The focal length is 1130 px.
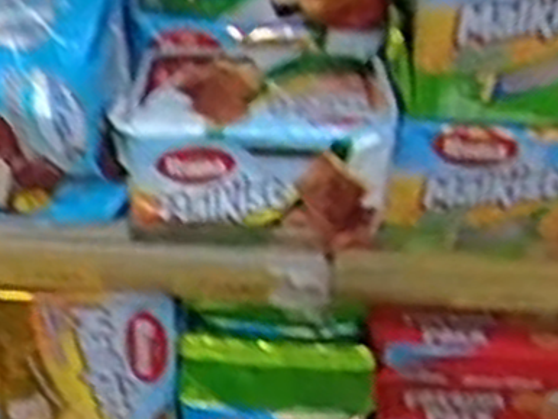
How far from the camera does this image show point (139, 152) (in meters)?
0.472

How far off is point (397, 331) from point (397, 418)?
5.9cm

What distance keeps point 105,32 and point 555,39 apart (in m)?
0.184

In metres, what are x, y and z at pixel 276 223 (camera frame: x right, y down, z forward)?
(-0.001, 0.006, 0.493)

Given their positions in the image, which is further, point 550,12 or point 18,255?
point 18,255

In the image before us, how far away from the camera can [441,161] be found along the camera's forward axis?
484 mm

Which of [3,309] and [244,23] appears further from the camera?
[3,309]

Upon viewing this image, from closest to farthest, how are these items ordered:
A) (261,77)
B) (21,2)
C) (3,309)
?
(21,2), (261,77), (3,309)

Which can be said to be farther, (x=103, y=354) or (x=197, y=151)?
(x=103, y=354)

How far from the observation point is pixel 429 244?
0.511m

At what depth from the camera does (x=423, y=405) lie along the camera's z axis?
62.8 cm

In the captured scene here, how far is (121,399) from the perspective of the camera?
62.0 cm

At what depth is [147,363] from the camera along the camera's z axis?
607mm

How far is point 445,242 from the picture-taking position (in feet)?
1.673

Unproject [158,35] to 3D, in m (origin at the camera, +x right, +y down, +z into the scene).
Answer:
(-0.055, -0.080, 0.518)

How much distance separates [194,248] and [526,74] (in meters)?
0.159

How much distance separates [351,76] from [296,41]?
3.1cm

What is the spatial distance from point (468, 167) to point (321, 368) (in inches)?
7.17

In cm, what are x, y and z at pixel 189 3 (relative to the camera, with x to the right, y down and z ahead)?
(-4.1, -9.3, 51.2)

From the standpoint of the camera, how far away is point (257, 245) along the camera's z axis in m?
0.499

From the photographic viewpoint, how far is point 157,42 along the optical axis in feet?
1.705

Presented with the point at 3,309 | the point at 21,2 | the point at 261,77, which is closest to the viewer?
the point at 21,2

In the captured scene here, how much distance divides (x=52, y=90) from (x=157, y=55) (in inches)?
3.29
